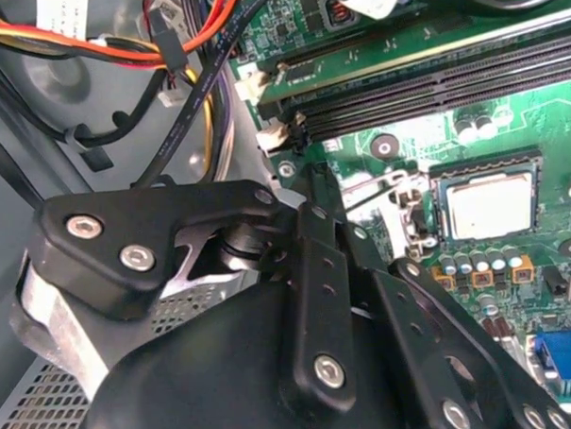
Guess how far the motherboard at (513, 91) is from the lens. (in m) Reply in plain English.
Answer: From the lens, the motherboard at (513, 91) is about 0.132 m away.
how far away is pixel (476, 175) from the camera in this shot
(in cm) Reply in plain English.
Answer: Pixel (476, 175) has a depth from the camera of 15.6 cm.
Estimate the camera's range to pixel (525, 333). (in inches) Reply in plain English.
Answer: The distance between the lens and pixel (525, 333) is 8.7 in.
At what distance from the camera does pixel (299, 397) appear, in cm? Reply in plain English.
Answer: Seen from the camera, pixel (299, 397) lies at a depth of 6.1 cm.
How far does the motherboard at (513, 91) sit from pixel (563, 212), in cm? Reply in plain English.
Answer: The motherboard at (513, 91) lies at a distance from pixel (563, 212) of about 7.0 cm.
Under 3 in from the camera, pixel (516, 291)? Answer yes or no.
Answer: No.
